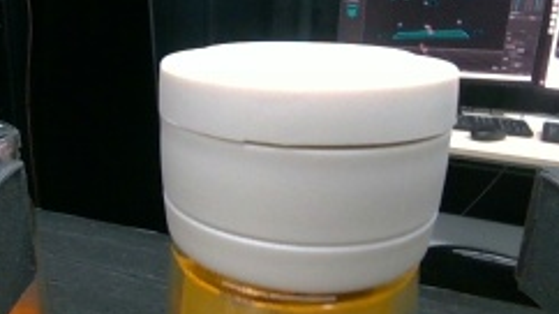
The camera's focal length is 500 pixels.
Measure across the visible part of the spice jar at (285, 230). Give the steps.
True size ≈ 4.6 cm
Endpoints: (172, 230), (428, 230)
Size in the image = 428 - 172 = 256 px
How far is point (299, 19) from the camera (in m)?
2.173
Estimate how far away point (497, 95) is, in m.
1.573
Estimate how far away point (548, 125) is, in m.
1.396
